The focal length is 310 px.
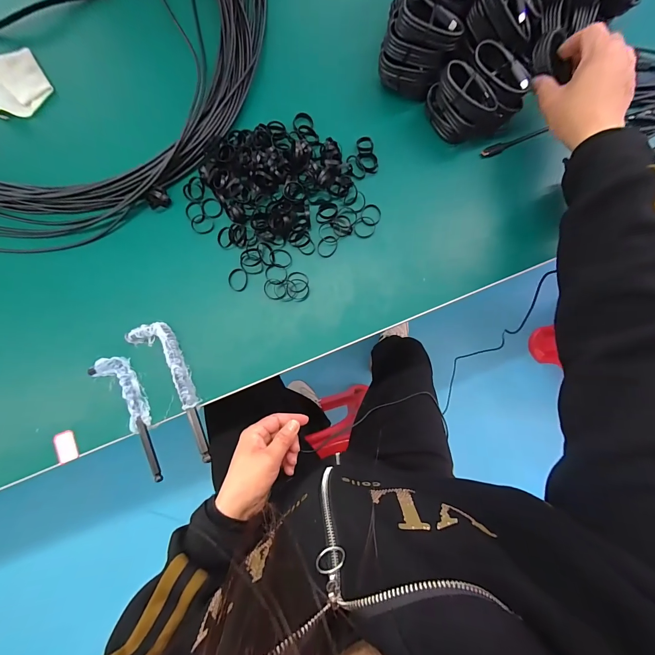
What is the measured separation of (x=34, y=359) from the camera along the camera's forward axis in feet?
1.645

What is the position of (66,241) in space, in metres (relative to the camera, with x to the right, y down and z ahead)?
(-0.356, -0.117, 0.424)

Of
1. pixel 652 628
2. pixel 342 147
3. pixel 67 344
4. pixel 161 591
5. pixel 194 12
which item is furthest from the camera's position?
pixel 67 344

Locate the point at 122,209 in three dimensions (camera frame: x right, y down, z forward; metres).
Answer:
(-0.255, -0.147, 0.388)

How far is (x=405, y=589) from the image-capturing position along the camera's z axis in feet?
0.544

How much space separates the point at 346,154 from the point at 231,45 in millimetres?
221

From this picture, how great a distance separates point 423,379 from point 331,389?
411 mm

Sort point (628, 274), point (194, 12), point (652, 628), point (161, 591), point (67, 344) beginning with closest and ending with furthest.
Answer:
point (652, 628)
point (628, 274)
point (161, 591)
point (194, 12)
point (67, 344)

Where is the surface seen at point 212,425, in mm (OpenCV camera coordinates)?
(-207, 177, 560)

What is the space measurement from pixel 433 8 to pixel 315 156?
0.623 ft

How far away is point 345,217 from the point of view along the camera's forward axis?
1.292ft

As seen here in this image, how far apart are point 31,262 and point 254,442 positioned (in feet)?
1.493

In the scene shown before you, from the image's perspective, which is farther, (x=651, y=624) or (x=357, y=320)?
(x=357, y=320)

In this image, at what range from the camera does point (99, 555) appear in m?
1.719

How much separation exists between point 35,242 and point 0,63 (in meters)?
0.255

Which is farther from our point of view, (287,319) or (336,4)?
(336,4)

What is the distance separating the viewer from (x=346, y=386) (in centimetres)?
102.3

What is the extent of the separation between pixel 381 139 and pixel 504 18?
16.9 centimetres

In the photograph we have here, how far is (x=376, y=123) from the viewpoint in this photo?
41.4 cm

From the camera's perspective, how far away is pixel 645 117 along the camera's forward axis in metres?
0.389

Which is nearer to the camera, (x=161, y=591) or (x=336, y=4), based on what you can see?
(x=161, y=591)

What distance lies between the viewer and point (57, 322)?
0.522 metres

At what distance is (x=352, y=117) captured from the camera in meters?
0.419
